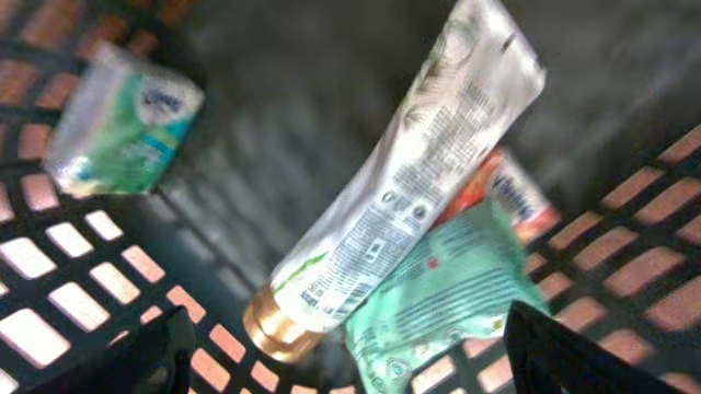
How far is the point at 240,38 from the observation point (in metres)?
0.209

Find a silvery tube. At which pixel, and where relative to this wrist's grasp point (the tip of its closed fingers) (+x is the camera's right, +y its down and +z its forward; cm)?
(405,197), offset (2.7, -3.4, 7.9)

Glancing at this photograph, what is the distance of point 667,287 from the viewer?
0.452 ft

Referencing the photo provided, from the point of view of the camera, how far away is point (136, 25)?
0.179 m

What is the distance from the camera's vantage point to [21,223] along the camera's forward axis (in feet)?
0.557

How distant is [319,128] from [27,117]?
143 mm

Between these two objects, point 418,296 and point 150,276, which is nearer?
point 418,296

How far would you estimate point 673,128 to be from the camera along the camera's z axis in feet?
0.661

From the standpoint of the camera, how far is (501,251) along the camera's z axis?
0.554ft

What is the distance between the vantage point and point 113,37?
17.3cm

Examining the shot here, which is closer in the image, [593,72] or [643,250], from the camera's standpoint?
[643,250]

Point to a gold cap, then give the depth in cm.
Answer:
[274,323], 18.7 cm

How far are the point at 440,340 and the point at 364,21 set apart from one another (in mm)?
177

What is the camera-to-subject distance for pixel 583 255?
17.7cm

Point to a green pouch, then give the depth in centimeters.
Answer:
[448,296], 17.3 centimeters

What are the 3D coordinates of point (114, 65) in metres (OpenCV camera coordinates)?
(-0.114, -0.064, 0.169)

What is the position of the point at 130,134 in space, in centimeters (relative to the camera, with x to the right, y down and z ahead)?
(-11.7, -3.4, 18.7)

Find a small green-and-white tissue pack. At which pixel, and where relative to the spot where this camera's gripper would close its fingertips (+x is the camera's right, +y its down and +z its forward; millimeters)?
[122,122], offset (-116, -72, 84)

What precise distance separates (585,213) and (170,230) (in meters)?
0.252

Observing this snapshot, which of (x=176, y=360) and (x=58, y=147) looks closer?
(x=176, y=360)

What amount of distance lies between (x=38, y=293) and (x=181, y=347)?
0.402 ft
